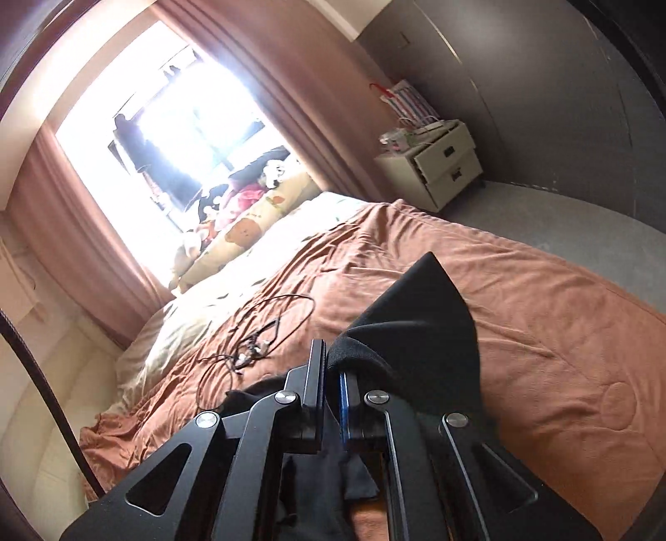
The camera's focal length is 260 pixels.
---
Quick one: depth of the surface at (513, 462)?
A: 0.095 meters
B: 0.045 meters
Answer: B
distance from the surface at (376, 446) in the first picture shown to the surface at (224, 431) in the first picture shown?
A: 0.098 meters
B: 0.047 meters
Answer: B
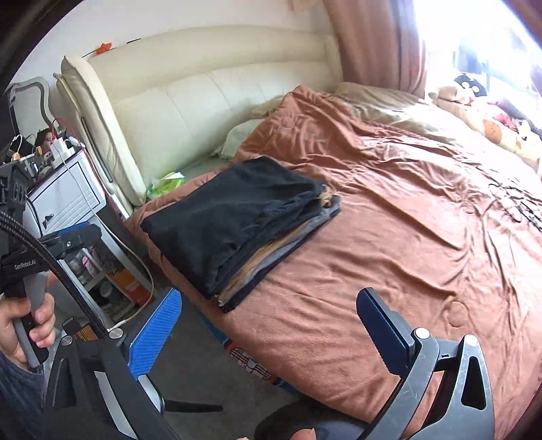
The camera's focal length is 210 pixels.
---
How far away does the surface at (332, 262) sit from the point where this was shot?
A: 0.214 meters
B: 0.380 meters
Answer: B
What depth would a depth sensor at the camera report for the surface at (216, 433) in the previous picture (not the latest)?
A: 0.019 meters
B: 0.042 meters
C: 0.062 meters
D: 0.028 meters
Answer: C
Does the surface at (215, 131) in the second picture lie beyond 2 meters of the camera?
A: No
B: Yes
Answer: A
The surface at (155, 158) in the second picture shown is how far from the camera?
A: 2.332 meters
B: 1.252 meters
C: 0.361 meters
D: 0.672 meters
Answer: D
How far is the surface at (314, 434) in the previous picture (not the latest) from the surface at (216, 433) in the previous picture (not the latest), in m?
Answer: 0.030 meters
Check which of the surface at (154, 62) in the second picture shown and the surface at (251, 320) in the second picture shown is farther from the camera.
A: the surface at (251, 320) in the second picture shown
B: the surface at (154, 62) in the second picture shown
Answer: B
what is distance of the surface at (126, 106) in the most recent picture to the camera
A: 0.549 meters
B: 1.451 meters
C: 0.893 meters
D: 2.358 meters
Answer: A
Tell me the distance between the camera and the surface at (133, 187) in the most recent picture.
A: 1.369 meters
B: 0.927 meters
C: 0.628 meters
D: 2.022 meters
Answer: C
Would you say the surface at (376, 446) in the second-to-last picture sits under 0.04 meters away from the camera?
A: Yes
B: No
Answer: B
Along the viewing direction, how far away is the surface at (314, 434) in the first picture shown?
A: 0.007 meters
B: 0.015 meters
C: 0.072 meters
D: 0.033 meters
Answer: C
